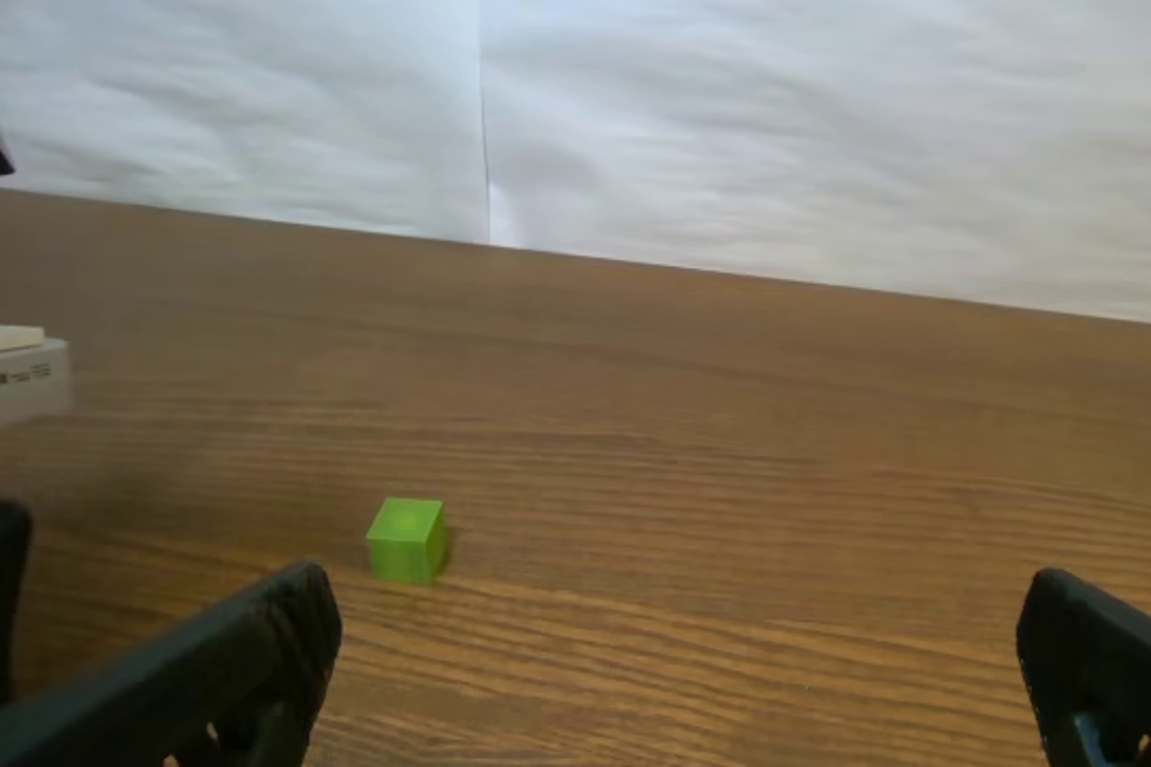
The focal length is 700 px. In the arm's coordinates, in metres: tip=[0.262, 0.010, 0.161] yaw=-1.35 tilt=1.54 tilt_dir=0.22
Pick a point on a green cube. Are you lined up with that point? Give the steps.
Green cube: pixel (408, 540)
Spot straight below the gripper: below the image
Error right in the image ≈ -0.110 m
Error up in the image ≈ 0.158 m
Image right, in the arm's axes = (cos(yaw), sin(yaw)) = (cos(-1.35), sin(-1.35)) = (0.219, -0.976)
Image up, in the arm's axes = (-sin(yaw), cos(yaw)) = (0.976, 0.219)
Move = error right × image right + error up × image up = -0.110 × (0.219, -0.976) + 0.158 × (0.976, 0.219) = (0.130, 0.142) m
New position = tip + move = (0.262, 0.010) + (0.130, 0.142) = (0.392, 0.152) m
Length of the move = √(0.130² + 0.142²) = 0.193 m
Lined up (within 0.02 m)? 0.193 ≥ 0.02, so no
